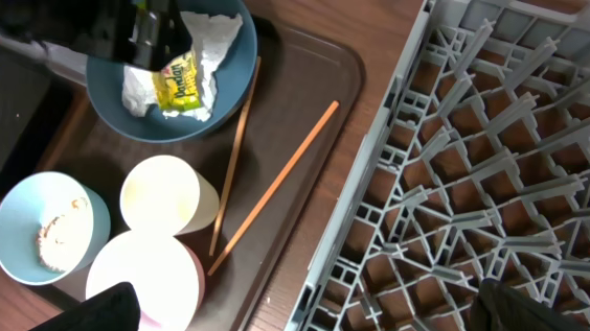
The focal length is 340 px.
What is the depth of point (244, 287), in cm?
37.0
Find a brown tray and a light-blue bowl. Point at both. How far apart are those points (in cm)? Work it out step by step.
Brown tray: at (311, 68), depth ≈ 40.5 cm
Light-blue bowl: at (37, 202), depth ≈ 39.0 cm
Gap across the image ≈ 35.6 cm
Depth gap = 40.5 - 39.0 = 1.5 cm
Total distance = √(gap across the image² + depth gap²) = √(35.6² + 1.5²) = 35.6 cm
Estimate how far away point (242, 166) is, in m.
0.394
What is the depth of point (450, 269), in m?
0.291
